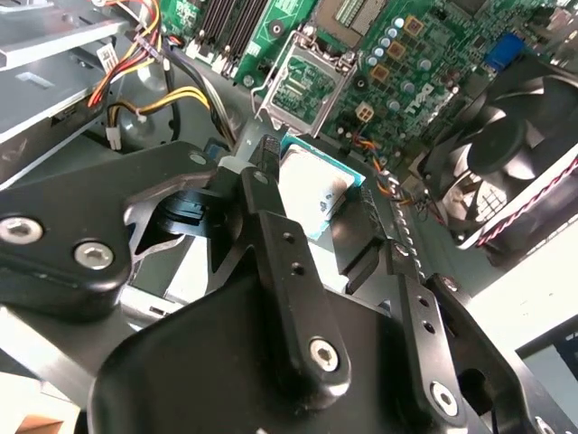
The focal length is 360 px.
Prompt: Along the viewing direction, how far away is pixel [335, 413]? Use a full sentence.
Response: The z-distance from the camera to pixel [335, 413] is 6.3 cm.

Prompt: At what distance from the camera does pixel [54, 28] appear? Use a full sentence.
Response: Relative to the camera, pixel [54, 28] sits at a depth of 19.7 cm.

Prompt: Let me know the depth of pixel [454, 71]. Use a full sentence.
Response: The camera sees pixel [454, 71] at a depth of 26.1 cm.

